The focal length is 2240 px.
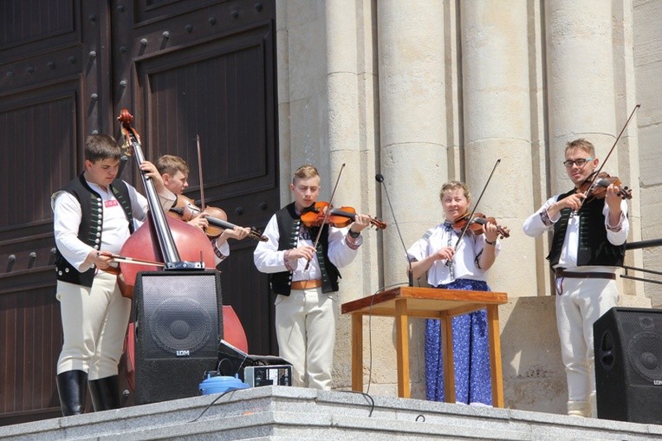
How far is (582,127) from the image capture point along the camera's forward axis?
12.1 meters

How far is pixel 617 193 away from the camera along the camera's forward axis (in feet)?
35.0

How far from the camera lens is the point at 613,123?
40.1 feet

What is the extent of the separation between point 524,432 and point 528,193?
3567mm

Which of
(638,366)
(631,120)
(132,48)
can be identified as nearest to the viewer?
(638,366)

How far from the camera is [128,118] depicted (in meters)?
11.4

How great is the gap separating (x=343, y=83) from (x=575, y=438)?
429 centimetres

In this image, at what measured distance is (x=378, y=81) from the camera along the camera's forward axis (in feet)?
42.3

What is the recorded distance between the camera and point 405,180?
1242cm

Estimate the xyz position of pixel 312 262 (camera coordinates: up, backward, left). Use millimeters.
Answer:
(-221, -11664, 97)

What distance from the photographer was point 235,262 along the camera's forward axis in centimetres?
1405

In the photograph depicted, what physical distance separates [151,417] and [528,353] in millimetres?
3815

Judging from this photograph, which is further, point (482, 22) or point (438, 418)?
point (482, 22)

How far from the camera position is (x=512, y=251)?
12095 mm

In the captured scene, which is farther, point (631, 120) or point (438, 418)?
point (631, 120)

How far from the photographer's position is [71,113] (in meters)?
15.6

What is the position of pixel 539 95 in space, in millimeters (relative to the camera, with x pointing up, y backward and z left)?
(698, -12507, -1165)

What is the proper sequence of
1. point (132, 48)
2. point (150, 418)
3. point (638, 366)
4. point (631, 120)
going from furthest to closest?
point (132, 48) > point (631, 120) > point (638, 366) > point (150, 418)

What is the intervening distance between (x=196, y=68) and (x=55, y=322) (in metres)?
2.01

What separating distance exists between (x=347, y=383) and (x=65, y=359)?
2.24 meters

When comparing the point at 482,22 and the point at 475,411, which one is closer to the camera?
the point at 475,411

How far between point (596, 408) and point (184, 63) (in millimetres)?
5057

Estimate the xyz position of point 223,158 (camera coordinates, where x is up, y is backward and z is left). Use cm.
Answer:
(40, -1443, 69)
